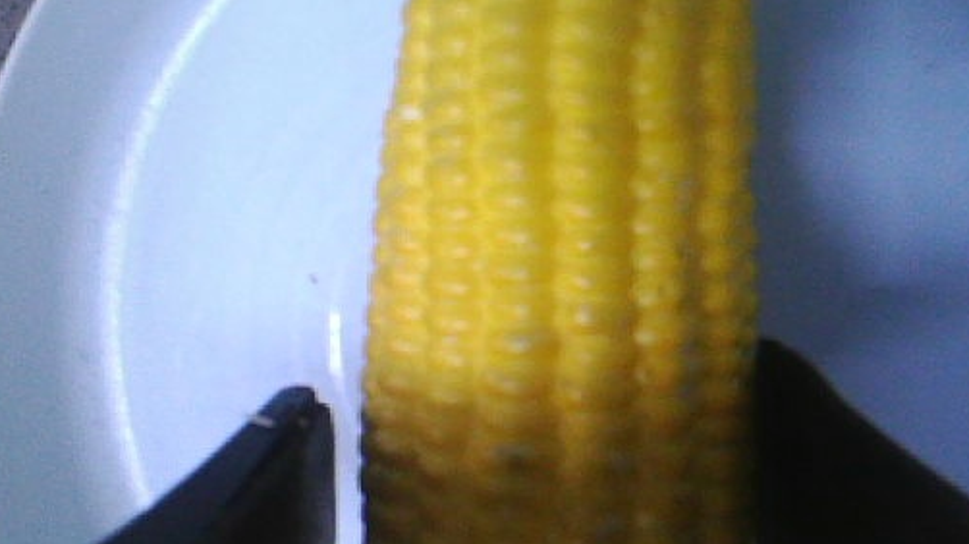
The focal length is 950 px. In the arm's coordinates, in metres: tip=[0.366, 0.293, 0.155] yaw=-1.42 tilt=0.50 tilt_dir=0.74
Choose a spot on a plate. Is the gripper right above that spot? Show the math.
Plate: pixel (168, 245)
Spot straight below the gripper: (552, 450)
Error right in the image ≈ -0.074 m
Error up in the image ≈ 0.026 m
Image right, in the arm's axes = (cos(yaw), sin(yaw)) = (cos(-1.42), sin(-1.42)) = (0.150, -0.989)
Image up, in the arm's axes = (-sin(yaw), cos(yaw)) = (0.989, 0.150)
Move = error right × image right + error up × image up = -0.074 × (0.150, -0.989) + 0.026 × (0.989, 0.150) = (0.015, 0.077) m
New position = tip + move = (0.366, 0.293) + (0.015, 0.077) = (0.381, 0.370) m
Length of the move = √(0.015² + 0.077²) = 0.078 m
Lined up (within 0.02 m)? 0.078 ≥ 0.02, so no
